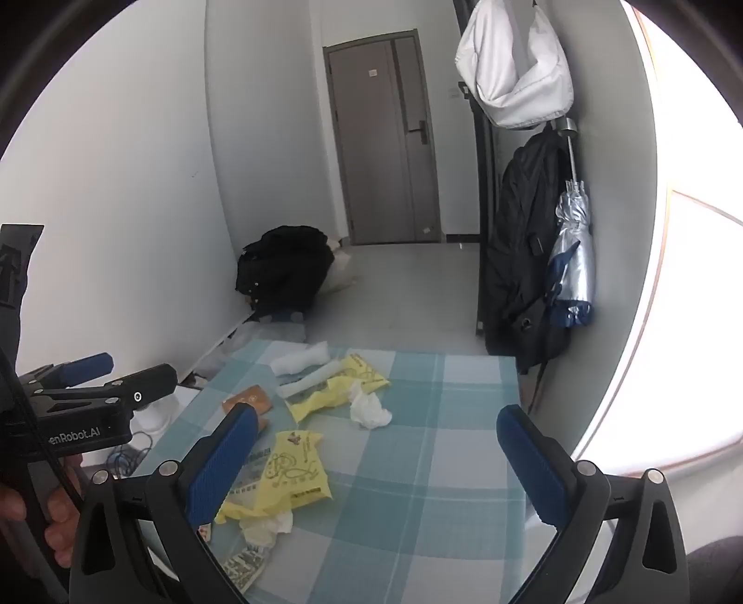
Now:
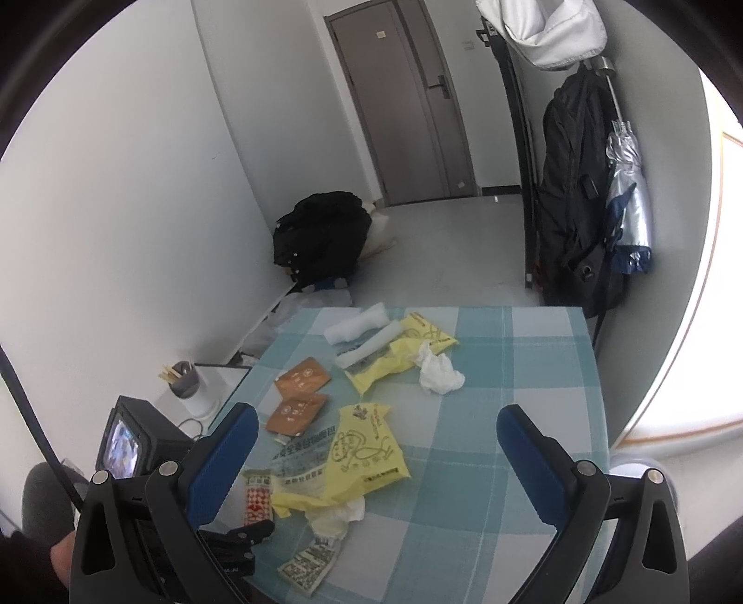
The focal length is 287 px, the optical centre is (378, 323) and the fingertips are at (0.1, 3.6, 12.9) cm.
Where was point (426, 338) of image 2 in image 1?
[361, 377]
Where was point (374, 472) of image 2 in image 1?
[300, 490]
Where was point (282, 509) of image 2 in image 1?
[219, 516]
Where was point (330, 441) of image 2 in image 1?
[265, 460]
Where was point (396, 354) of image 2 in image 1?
[332, 390]
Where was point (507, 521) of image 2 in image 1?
[421, 544]
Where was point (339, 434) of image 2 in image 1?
[273, 455]
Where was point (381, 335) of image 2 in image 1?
[322, 371]
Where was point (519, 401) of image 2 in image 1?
[441, 440]
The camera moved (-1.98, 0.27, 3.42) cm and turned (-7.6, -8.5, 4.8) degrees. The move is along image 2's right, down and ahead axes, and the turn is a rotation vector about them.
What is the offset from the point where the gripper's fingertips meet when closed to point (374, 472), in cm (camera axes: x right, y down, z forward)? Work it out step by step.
Same point in image 1: (300, 490)
Lens distortion: too large to triangulate
Estimated depth ≈ 19.4 cm
Right of the camera ≈ -0.3 cm
Down from the camera ≈ 11.2 cm
From the fingertips = (right, down, depth) - fingertips = (-0.3, 11.2, 19.4) - (0.1, 3.6, 12.9) = (-0.4, 7.6, 6.5) cm
Between the fingers? no
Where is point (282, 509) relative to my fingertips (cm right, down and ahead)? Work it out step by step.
Same point in image 1: (219, 516)
Lens distortion: too large to triangulate
Estimated depth ≈ 19.5 cm
Right of the camera ≈ -8.1 cm
Down from the camera ≈ 15.7 cm
From the fingertips = (right, down, depth) - fingertips = (-8.1, 15.7, 19.5) - (0.1, 3.6, 12.9) = (-8.2, 12.1, 6.6) cm
Between the fingers? no
